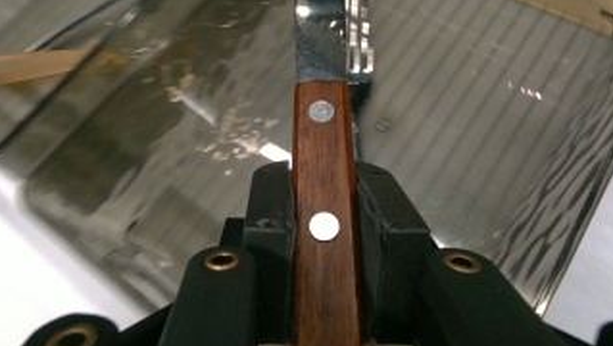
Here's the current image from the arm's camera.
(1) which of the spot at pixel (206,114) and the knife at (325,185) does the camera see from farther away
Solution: The spot at pixel (206,114).
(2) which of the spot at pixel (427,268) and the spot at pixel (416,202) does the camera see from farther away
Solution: The spot at pixel (416,202).
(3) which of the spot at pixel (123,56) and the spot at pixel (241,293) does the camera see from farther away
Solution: The spot at pixel (123,56).
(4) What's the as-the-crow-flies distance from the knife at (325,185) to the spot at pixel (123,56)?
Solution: 126 mm.
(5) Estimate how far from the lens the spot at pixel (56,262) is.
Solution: 205 mm.
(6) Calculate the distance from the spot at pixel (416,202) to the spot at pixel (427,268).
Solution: 140 mm.
